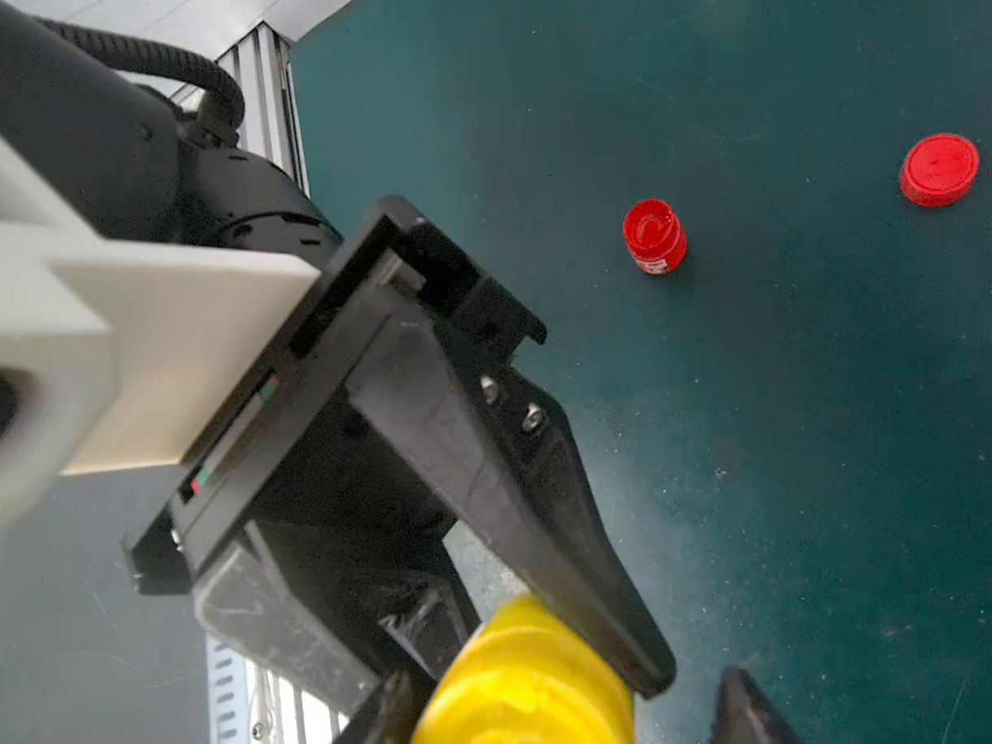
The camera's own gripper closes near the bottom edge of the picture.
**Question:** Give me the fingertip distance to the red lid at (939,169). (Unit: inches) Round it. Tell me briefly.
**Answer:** 13 inches, roughly.

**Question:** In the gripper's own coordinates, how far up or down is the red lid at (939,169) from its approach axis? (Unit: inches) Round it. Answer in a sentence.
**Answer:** Shift 2 inches up.

